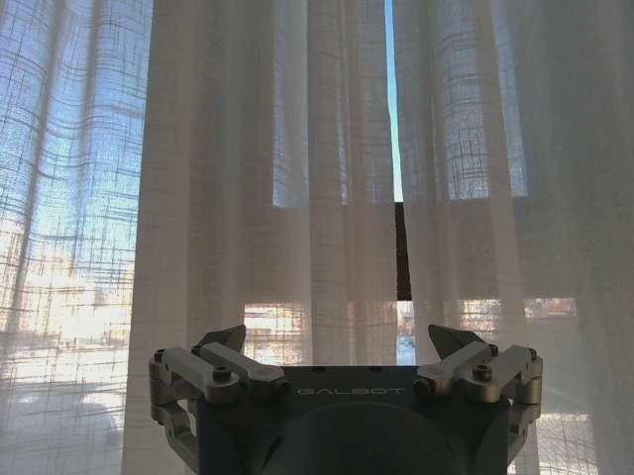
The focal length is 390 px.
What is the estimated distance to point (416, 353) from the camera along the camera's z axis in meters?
0.378

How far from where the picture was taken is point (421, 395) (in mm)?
108

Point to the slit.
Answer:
(393, 119)
